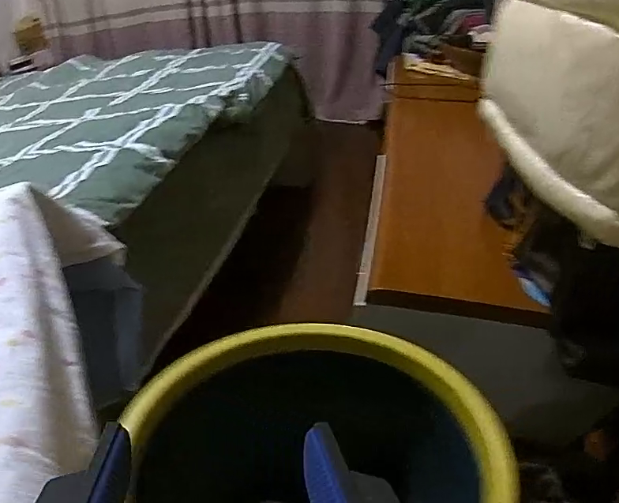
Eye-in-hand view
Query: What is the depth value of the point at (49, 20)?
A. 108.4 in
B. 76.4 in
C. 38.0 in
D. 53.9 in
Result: A.
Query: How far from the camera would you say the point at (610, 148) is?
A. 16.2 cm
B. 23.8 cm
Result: B.
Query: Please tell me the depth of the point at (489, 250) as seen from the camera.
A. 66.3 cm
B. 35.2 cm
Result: A.
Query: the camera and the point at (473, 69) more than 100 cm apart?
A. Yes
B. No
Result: A.
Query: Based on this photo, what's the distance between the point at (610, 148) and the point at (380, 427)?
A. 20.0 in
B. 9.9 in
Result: B.
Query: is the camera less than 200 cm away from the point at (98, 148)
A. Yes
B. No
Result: A.
